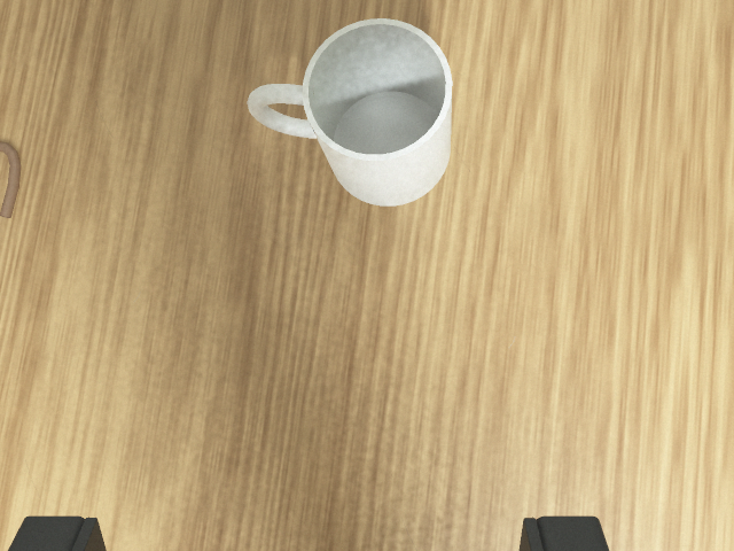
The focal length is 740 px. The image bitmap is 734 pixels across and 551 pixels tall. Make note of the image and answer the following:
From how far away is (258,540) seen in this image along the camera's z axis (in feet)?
1.332

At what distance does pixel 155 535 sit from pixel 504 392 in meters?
0.210

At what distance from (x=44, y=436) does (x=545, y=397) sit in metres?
0.287

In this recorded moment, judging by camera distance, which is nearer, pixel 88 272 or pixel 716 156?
pixel 716 156

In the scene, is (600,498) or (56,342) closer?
(600,498)

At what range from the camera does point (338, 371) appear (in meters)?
0.417

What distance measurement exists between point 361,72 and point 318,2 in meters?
0.079

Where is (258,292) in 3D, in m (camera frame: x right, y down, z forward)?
(-0.063, 0.010, 0.429)

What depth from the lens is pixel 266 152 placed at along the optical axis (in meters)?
0.443

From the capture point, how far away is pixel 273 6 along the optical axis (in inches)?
18.06

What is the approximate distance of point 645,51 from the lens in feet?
1.409

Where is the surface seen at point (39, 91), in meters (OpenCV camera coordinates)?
(-0.207, -0.116, 0.466)

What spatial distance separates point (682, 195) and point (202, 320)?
11.13 inches

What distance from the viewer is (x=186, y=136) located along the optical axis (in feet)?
1.477

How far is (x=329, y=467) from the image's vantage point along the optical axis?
0.409 metres

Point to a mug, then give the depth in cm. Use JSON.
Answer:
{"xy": [372, 109], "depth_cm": 43.6}

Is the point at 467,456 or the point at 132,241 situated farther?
the point at 132,241

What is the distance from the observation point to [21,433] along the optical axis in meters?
0.430
